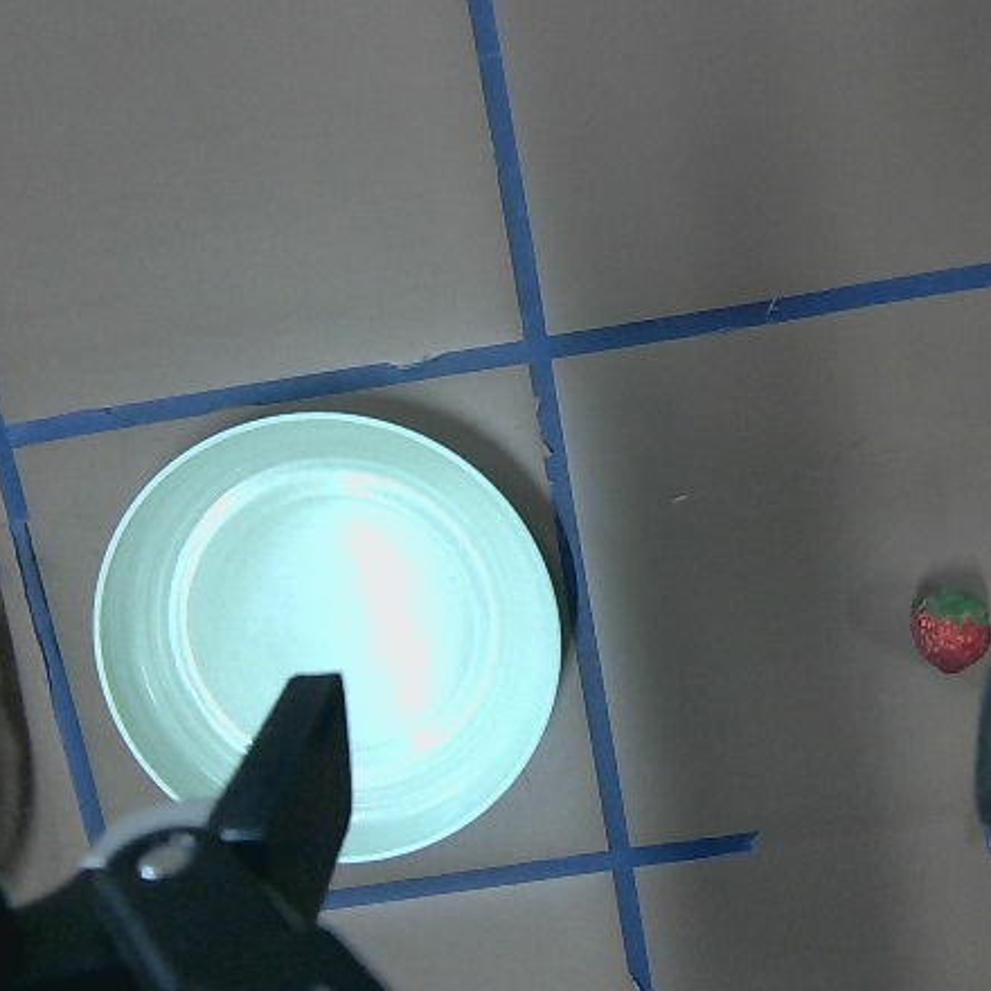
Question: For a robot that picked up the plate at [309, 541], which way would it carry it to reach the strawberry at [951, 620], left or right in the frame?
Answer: Right.

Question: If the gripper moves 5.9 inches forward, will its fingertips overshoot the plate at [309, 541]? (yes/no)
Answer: No.

